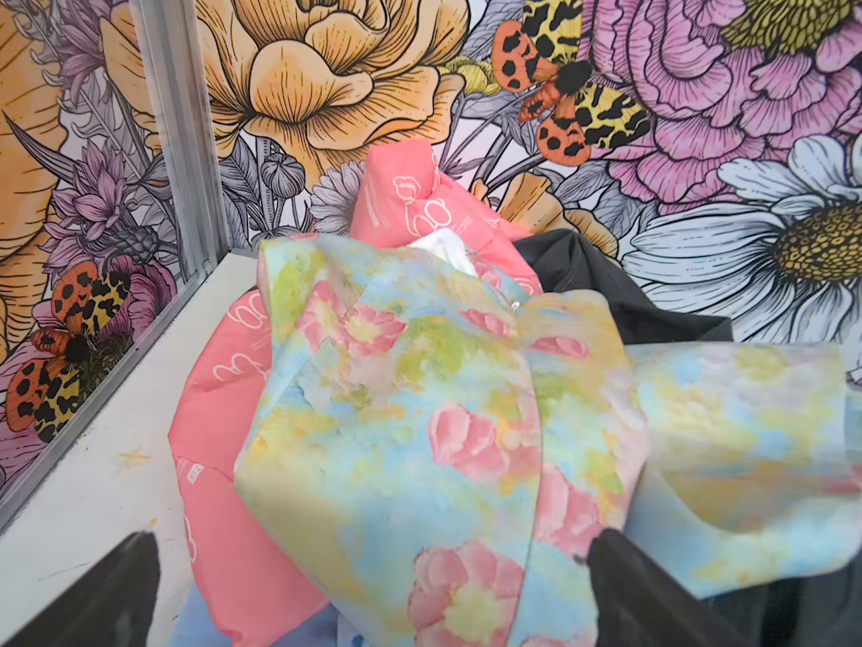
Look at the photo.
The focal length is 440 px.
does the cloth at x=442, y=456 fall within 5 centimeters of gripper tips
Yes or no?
no

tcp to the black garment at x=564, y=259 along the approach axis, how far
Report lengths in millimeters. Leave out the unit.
318

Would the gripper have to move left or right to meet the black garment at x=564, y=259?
right

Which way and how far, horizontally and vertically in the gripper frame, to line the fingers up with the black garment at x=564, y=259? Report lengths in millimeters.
right: 178, down: 58

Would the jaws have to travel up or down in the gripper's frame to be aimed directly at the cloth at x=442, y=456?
down

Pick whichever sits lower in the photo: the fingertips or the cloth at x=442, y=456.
the fingertips

